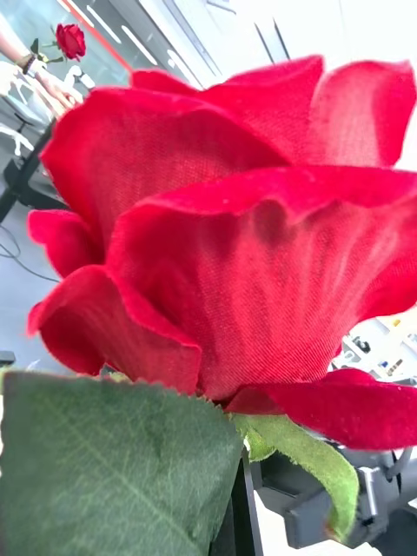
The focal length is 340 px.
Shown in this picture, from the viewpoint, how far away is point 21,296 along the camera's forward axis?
2.031 metres

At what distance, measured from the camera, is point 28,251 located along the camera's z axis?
8.226 ft

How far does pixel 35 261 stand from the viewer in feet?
8.108

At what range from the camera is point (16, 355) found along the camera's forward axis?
1623mm
